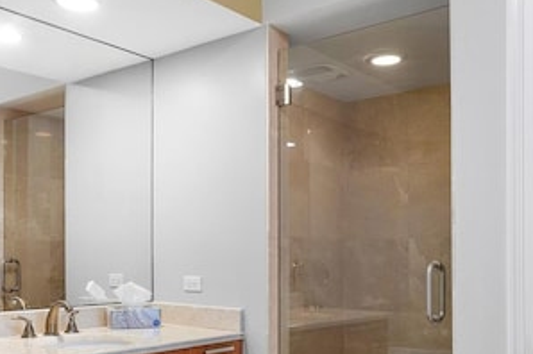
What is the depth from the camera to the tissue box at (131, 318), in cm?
278.5
